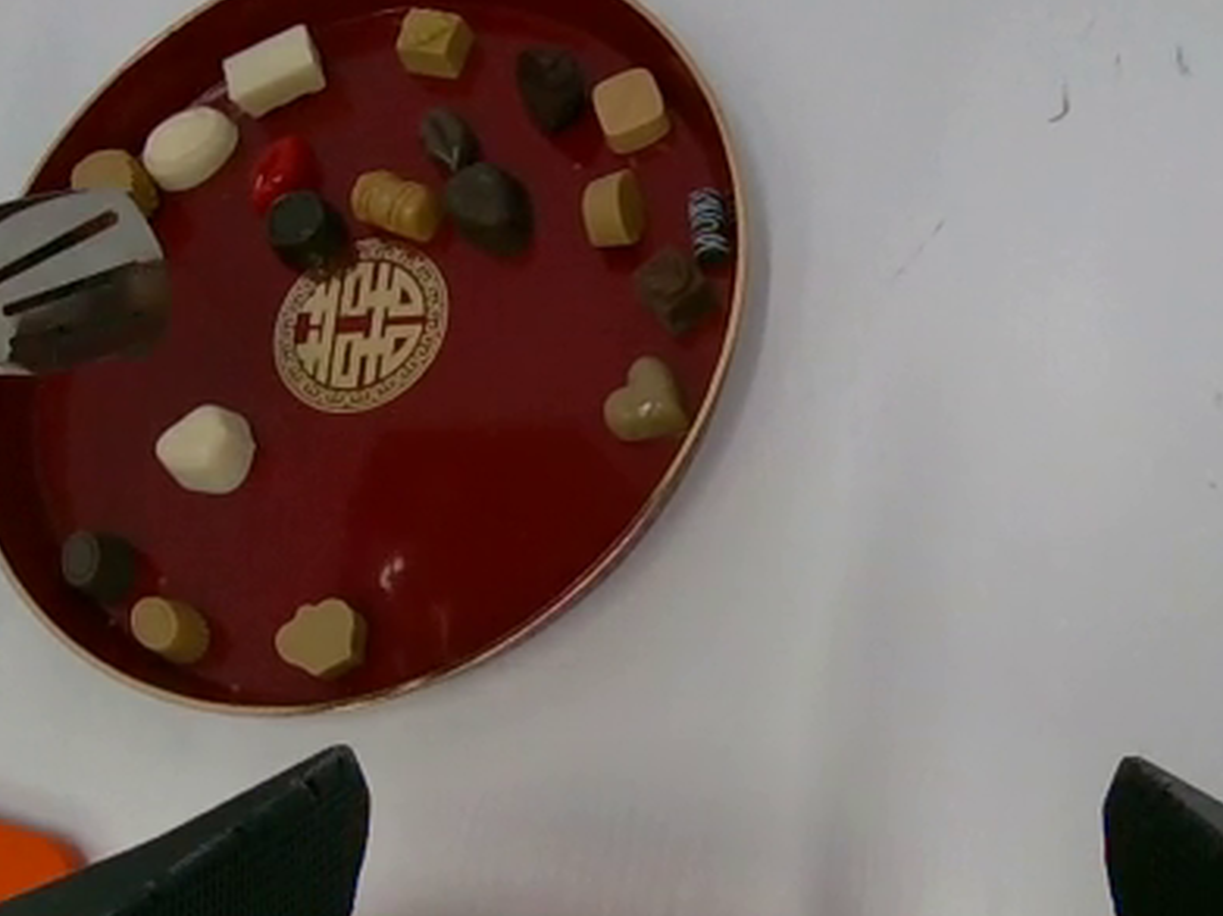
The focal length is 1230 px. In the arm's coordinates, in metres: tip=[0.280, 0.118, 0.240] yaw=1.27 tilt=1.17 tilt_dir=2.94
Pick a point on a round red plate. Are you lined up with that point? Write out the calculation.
Round red plate: pixel (467, 504)
Going straight down, the gripper lands at: (919, 911)
Offset right in the image ~ -0.150 m
Offset up in the image ~ 0.137 m
Image right, in the arm's axes = (cos(yaw), sin(yaw)) = (cos(1.27), sin(1.27)) = (0.296, 0.955)
Image up, in the arm's axes = (-sin(yaw), cos(yaw)) = (-0.955, 0.296)
Move = offset right * image right + offset up * image up = -0.150 * (0.296, 0.955) + 0.137 * (-0.955, 0.296) = (-0.175, -0.103) m
New position = tip + move = (0.280, 0.118) + (-0.175, -0.103) = (0.105, 0.015) m
Distance to move = sqrt((-0.175)**2 + (-0.103)**2) = 0.203 m
Lined up (within 0.02 m)? 0.203 >= 0.02, so no
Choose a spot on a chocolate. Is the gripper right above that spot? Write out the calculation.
Chocolate: pixel (486, 201)
Going straight down, the gripper lands at: (919, 911)
Offset right in the image ~ -0.143 m
Offset up in the image ~ 0.245 m
Image right, in the arm's axes = (cos(yaw), sin(yaw)) = (cos(1.27), sin(1.27)) = (0.296, 0.955)
Image up, in the arm's axes = (-sin(yaw), cos(yaw)) = (-0.955, 0.296)
Move = offset right * image right + offset up * image up = -0.143 * (0.296, 0.955) + 0.245 * (-0.955, 0.296) = (-0.276, -0.064) m
New position = tip + move = (0.280, 0.118) + (-0.276, -0.064) = (0.004, 0.054) m
Distance to move = sqrt((-0.276)**2 + (-0.064)**2) = 0.283 m
Lined up (within 0.02 m)? 0.283 >= 0.02, so no
